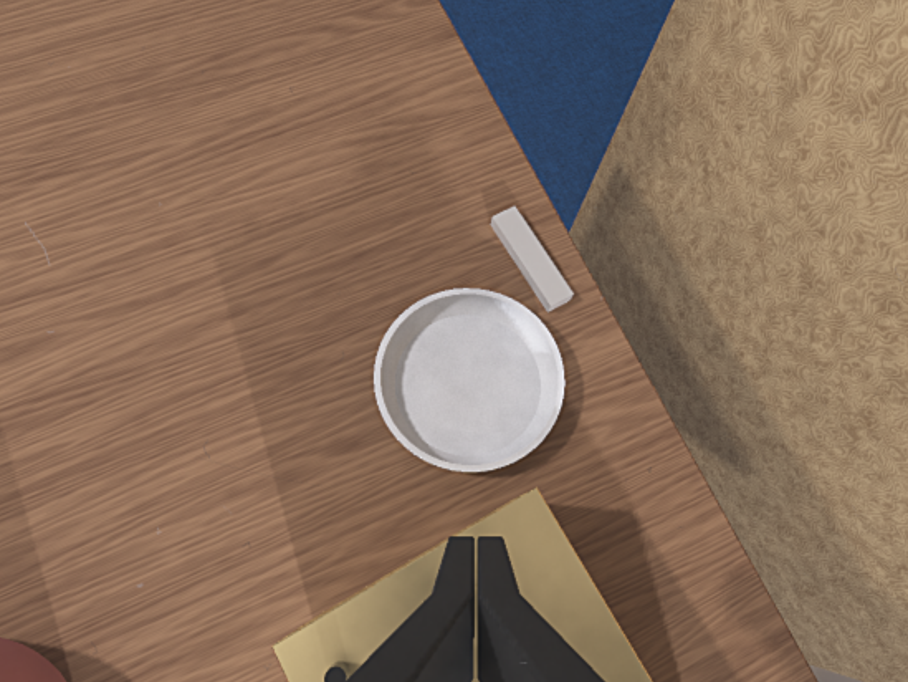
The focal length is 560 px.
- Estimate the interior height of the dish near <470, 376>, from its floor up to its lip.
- 1.4 centimetres
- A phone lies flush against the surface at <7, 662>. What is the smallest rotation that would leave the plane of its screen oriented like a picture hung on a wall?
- 0°
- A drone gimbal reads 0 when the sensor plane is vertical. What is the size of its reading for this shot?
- 70°
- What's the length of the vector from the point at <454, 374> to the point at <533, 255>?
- 8.4 centimetres
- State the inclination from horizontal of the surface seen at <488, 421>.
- 0°
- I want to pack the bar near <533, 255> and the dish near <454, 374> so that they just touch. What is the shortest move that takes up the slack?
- 1.5 centimetres
